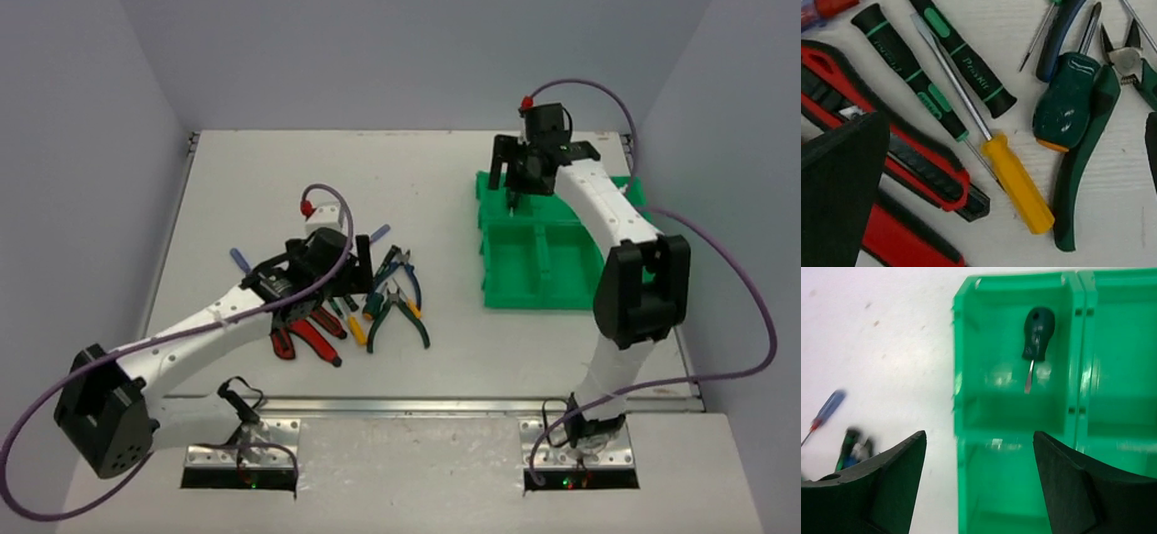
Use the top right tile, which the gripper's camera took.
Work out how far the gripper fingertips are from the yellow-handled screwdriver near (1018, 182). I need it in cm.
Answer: 12.6
